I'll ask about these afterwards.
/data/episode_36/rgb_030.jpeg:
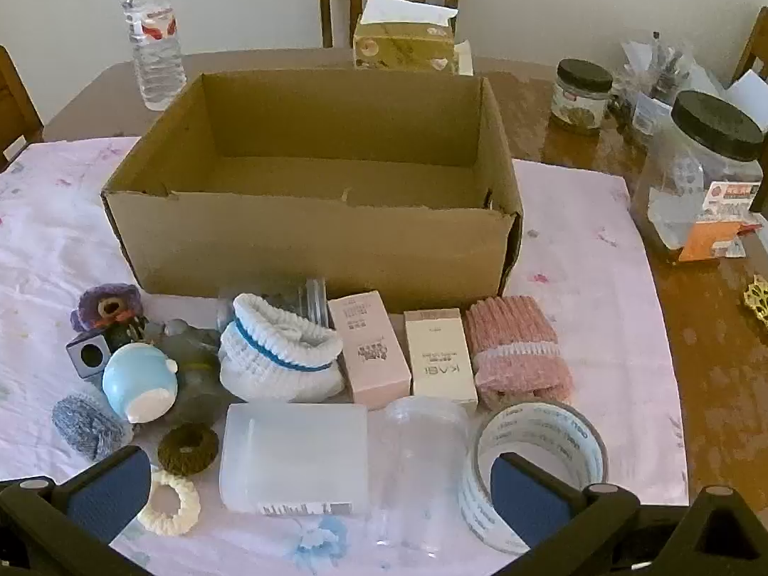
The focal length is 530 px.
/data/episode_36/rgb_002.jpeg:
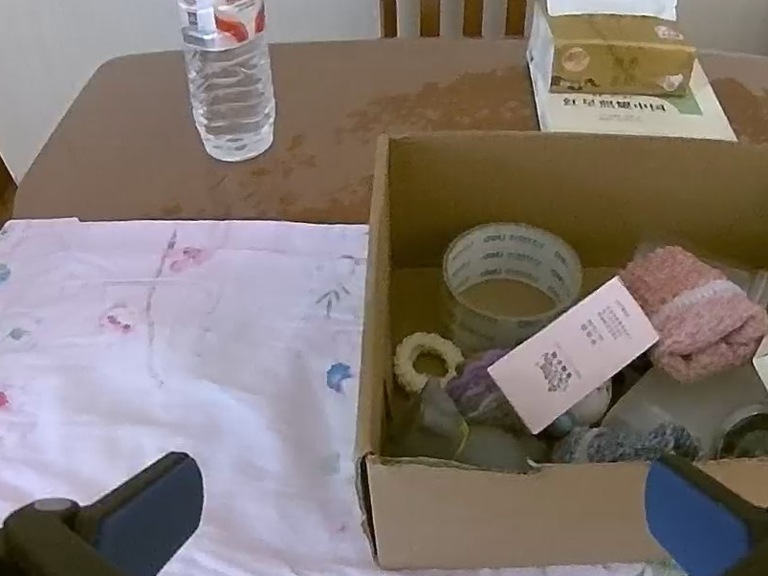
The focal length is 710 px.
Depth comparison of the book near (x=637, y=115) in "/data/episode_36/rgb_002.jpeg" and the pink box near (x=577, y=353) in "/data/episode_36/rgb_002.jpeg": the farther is the book.
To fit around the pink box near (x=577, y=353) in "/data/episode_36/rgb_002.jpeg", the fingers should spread 39 millimeters.
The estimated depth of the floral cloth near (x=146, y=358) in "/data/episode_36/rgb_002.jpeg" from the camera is 410 millimeters.
